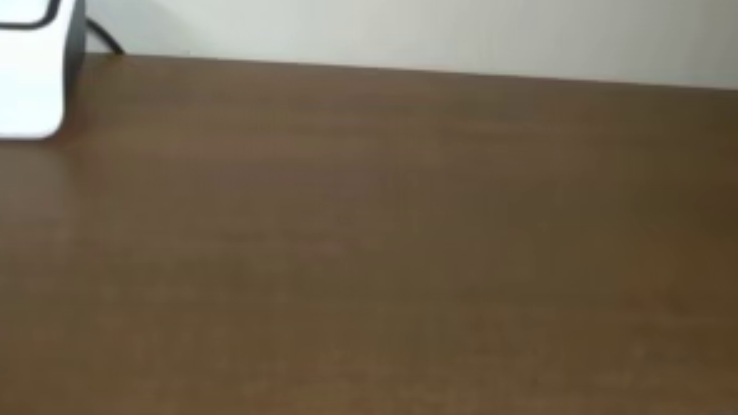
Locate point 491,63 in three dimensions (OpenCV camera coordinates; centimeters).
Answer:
(9.4, -11.2, 63.7)

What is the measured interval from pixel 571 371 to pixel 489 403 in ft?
0.15

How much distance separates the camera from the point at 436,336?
1.224ft

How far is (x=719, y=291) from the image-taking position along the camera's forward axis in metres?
0.43

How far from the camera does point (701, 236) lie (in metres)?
0.47

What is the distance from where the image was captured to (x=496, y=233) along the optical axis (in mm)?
448

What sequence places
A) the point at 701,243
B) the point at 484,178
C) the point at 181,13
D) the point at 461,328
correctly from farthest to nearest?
1. the point at 181,13
2. the point at 484,178
3. the point at 701,243
4. the point at 461,328

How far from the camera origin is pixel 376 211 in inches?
17.88

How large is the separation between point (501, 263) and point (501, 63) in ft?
0.84

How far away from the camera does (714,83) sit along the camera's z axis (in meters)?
0.66

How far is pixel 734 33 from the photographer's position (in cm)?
64.0

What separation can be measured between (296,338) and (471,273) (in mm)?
102

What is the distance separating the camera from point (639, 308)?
0.41 meters

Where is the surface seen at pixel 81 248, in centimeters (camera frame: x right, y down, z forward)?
(-14.3, 2.1, 39.5)

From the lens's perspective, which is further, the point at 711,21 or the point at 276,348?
the point at 711,21

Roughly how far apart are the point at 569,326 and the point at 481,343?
0.05 m
